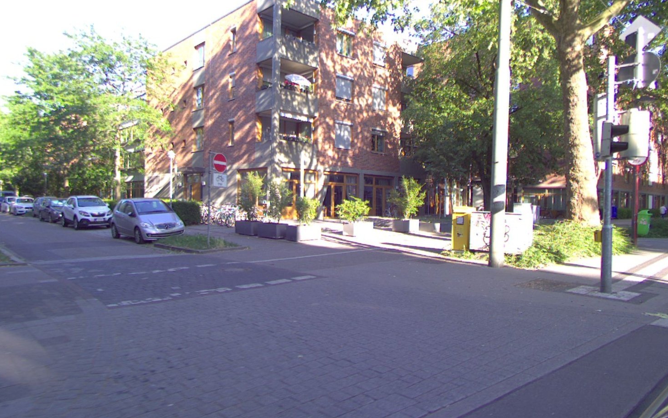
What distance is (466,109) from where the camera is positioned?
31.2 meters

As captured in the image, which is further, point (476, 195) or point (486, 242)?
point (476, 195)

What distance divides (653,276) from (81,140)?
36578mm

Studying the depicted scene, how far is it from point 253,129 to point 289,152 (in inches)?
112

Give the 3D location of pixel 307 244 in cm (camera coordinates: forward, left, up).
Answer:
(1512, 89, -114)

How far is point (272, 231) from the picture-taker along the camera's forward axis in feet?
55.9

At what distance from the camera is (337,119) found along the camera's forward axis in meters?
30.2

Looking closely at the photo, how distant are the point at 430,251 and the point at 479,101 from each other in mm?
19899

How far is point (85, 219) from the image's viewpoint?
69.4 feet

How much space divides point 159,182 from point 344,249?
93.1 feet

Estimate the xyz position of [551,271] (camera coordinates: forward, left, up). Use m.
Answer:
(10.11, -4.59, -1.27)

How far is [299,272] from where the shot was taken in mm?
9359

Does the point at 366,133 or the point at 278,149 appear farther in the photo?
the point at 366,133

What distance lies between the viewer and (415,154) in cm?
3160

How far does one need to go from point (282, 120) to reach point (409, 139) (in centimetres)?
1479

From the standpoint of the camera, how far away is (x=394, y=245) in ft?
50.4

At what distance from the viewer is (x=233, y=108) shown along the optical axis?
96.9 feet

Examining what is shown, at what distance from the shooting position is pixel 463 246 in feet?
43.2

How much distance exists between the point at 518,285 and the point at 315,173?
21.6 m

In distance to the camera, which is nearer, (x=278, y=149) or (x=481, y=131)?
(x=278, y=149)

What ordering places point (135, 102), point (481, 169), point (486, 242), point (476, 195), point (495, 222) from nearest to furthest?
1. point (495, 222)
2. point (486, 242)
3. point (135, 102)
4. point (481, 169)
5. point (476, 195)

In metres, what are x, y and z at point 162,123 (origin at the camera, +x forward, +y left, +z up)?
(31.01, 12.11, 5.78)

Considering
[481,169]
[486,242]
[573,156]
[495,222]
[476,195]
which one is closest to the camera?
[495,222]
